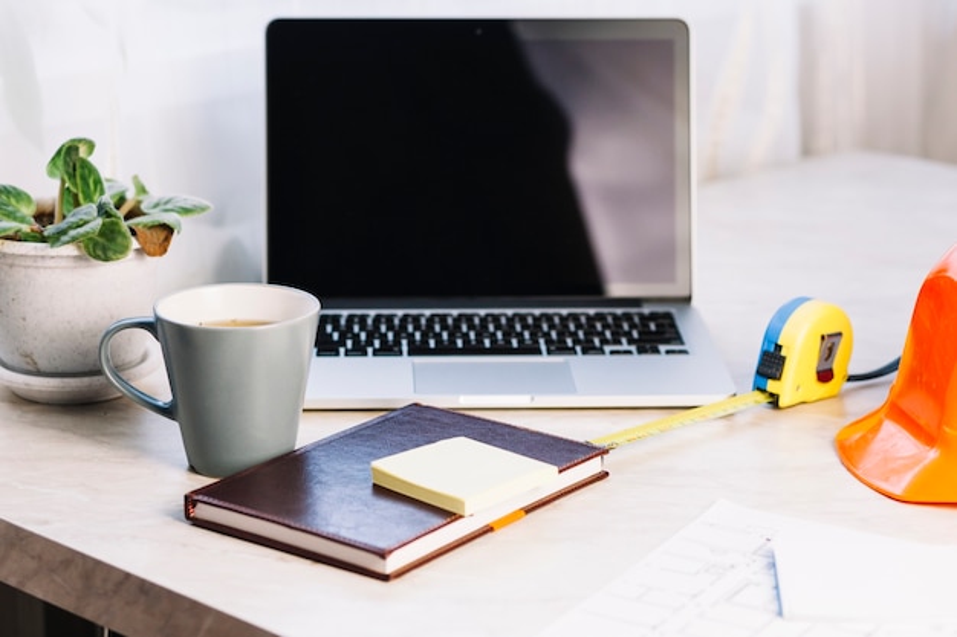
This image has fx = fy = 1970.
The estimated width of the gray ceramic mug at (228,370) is 4.7 inches.
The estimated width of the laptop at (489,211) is 12.6 inches.
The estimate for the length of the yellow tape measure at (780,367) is 7.1 inches.
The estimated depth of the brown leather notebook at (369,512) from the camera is 41.9 inches.
